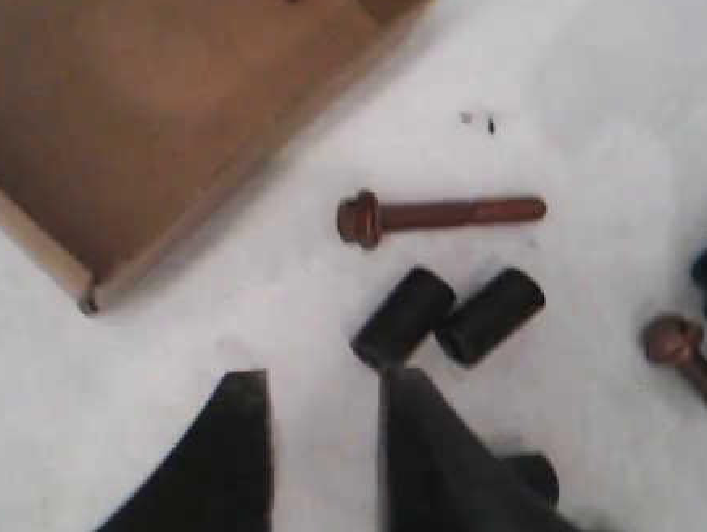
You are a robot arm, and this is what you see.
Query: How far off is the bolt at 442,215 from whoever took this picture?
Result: 10.4 inches.
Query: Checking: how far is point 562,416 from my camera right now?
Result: 10.6 inches.
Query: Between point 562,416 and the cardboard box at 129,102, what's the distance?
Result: 6.8 inches.
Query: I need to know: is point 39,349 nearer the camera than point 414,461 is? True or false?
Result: False.
